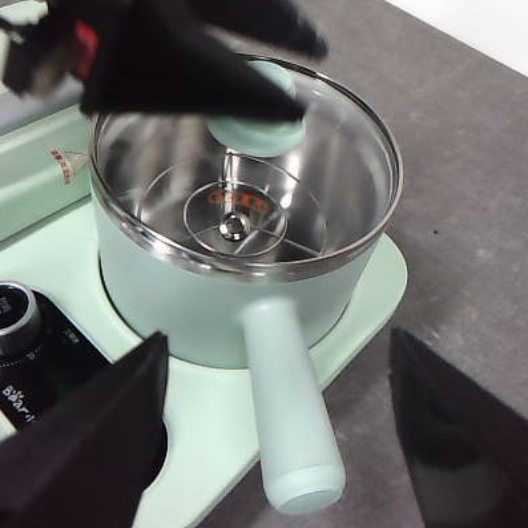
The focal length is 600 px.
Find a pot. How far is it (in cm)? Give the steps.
Location: (238, 228)
Opposite edges: (100, 251), (348, 299)
Span in pixels = √((348 − 100)² + (299 − 251)²) = 253 px
Actual span ≈ 12.9 cm
Depth = focal length × actual span ÷ span in pixels = 600 × 12.9 ÷ 253 = 30.6 cm
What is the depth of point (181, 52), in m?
0.227
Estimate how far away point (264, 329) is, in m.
0.266
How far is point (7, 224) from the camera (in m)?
0.339
